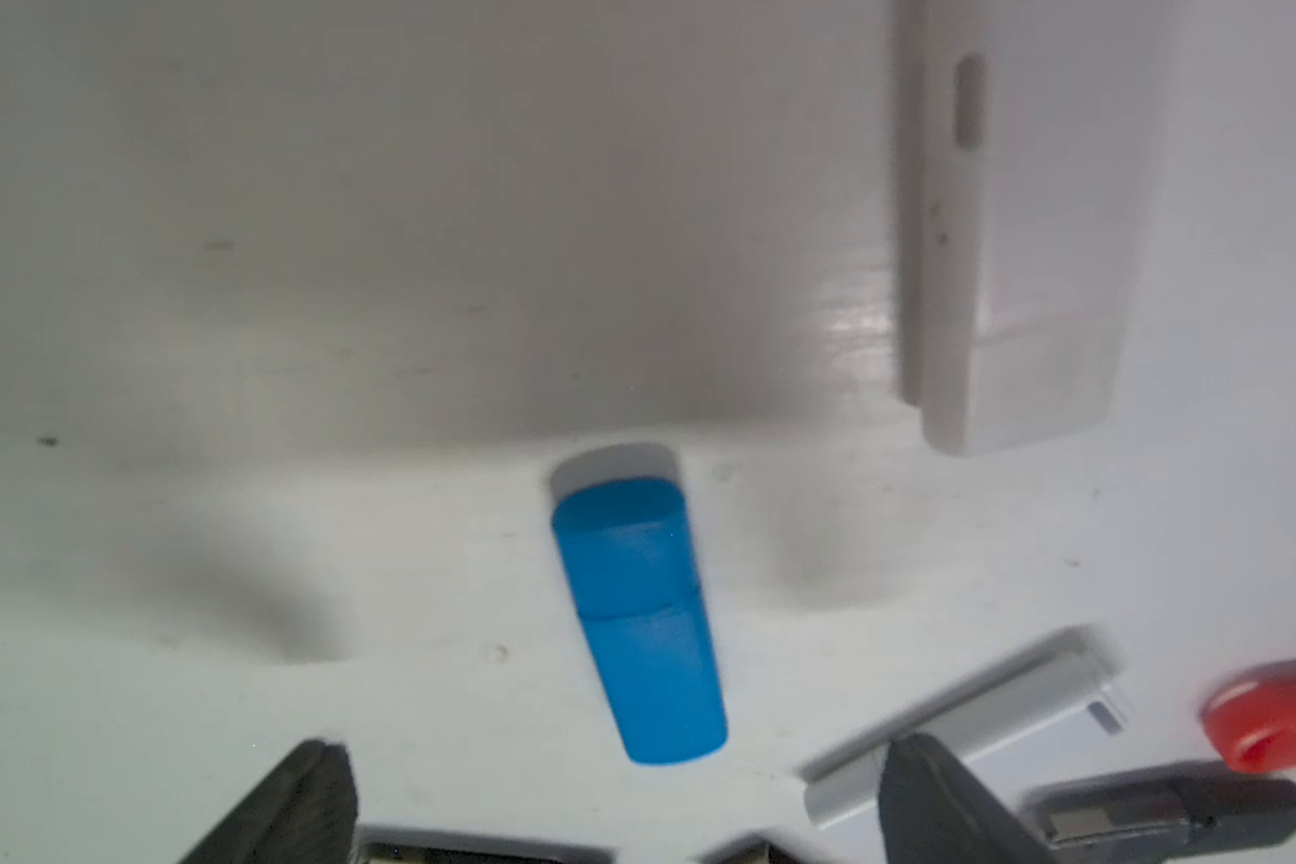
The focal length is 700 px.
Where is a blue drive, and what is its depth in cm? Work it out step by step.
Position in the image: (624, 522)
Opposite edges: (586, 636), (703, 607)
Size in the image = √((703 - 586)² + (636 - 607)²) = 121 px
True size ≈ 1.6 cm
Depth = focal length · true size / size in the image = 700 · 1.6 / 121 = 9.3 cm
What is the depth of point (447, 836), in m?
0.138
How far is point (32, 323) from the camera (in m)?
0.072
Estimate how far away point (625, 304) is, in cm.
7.6
